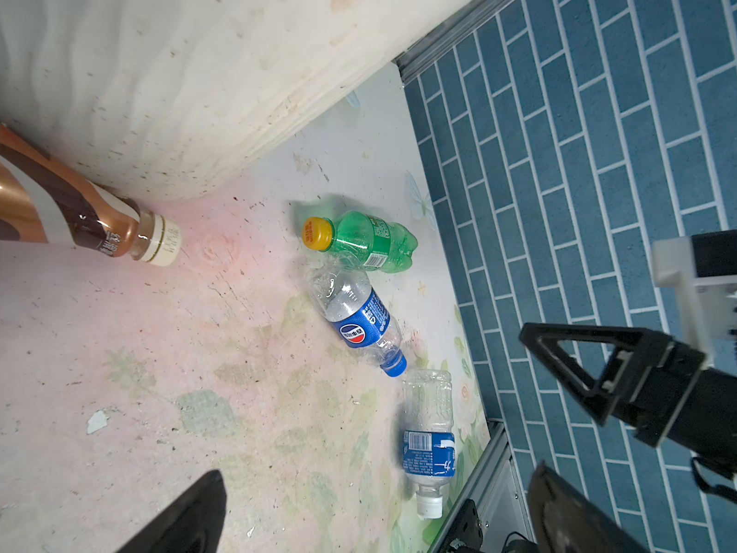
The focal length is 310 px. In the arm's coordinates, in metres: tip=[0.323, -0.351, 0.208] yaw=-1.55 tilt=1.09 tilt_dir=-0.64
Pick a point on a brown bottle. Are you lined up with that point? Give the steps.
Brown bottle: at (41, 205)
Spot straight below the gripper: (153, 444)
Error right in the image ~ -0.084 m
Error up in the image ~ 0.115 m
Image right, in the arm's axes = (cos(yaw), sin(yaw)) = (cos(-1.55), sin(-1.55)) = (0.021, -1.000)
Image up, in the arm's axes = (-sin(yaw), cos(yaw)) = (1.000, 0.021)
Move = error right * image right + error up * image up = -0.084 * (0.021, -1.000) + 0.115 * (1.000, 0.021) = (0.113, 0.086) m
New position = tip + move = (0.323, -0.351) + (0.113, 0.086) = (0.436, -0.265) m
Distance to move = sqrt(0.113**2 + 0.086**2) = 0.142 m
Lined up (within 0.02 m)? 0.142 >= 0.02, so no
